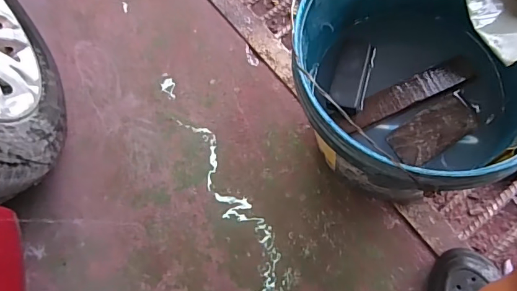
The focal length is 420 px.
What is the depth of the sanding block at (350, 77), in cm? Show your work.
Edge pixels: (367, 41), (348, 113)
True size ~ 10.9 cm
Size in the image = sqrt((367 - 348)**2 + (113 - 41)**2) = 74 px
Depth = focal length * true size / size in the image = 420 * 10.9 / 74 = 61.9 cm
